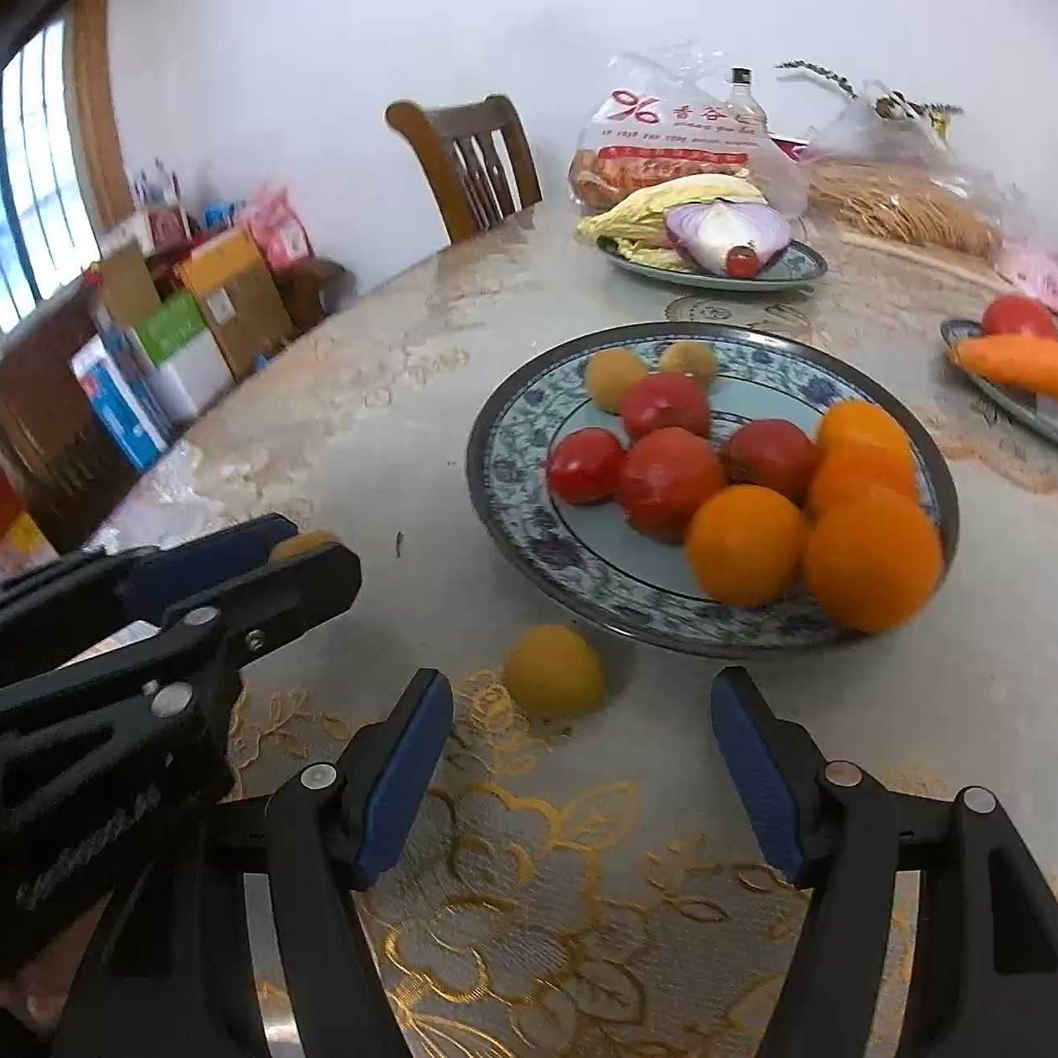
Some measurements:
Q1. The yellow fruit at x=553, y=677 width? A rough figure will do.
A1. 23 millimetres

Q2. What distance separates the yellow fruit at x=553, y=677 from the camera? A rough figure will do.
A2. 111 millimetres

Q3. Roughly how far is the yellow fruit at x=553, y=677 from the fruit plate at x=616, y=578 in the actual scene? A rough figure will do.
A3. 40 millimetres

